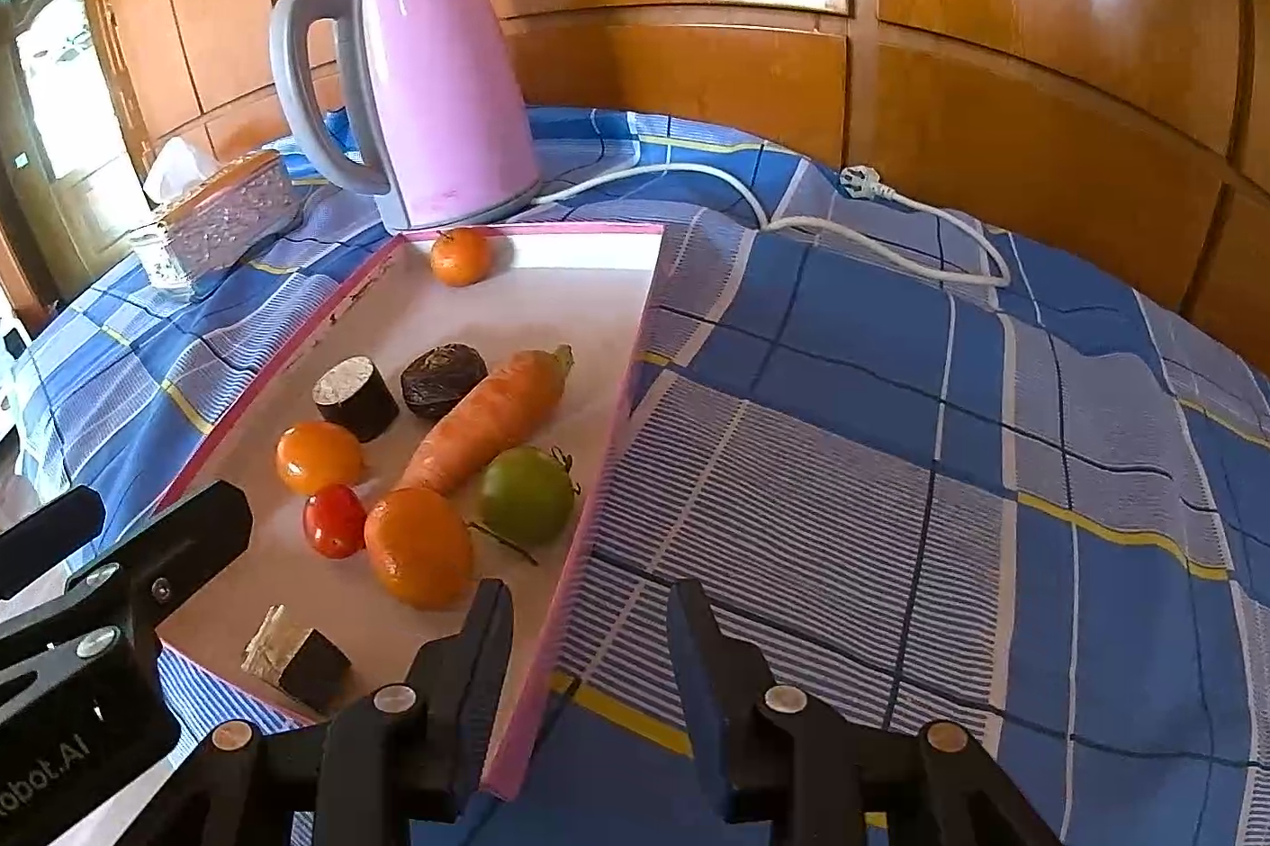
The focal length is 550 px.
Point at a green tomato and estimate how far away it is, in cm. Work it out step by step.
Location: (526, 493)
Edge pixels: (499, 542), (554, 449)
Size in the image = √((554 - 499)² + (542 - 449)²) = 108 px
Physical size ≈ 3.7 cm
Depth = focal length × physical size / size in the image = 550 × 3.7 / 108 = 18.8 cm
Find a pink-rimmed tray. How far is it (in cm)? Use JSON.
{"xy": [601, 464], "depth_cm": 18.1}
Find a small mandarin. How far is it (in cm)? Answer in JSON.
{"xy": [459, 256], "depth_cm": 31.4}
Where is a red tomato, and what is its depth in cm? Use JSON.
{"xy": [336, 520], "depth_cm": 18.7}
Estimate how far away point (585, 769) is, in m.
0.141
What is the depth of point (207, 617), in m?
0.181
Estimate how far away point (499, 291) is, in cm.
32.3
